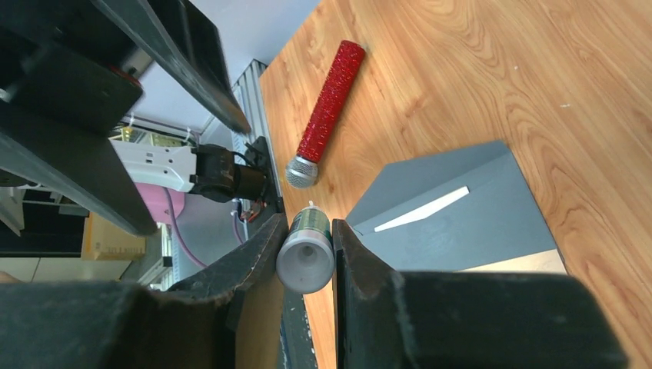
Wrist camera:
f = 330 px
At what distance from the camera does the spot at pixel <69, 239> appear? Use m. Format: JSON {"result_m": 3.863}
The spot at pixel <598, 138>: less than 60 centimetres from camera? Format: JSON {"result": true}
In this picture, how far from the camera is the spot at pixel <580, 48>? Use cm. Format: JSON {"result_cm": 29.6}
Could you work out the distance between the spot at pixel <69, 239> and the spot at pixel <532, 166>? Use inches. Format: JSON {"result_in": 190.0}
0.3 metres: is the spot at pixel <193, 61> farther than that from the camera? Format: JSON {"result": false}
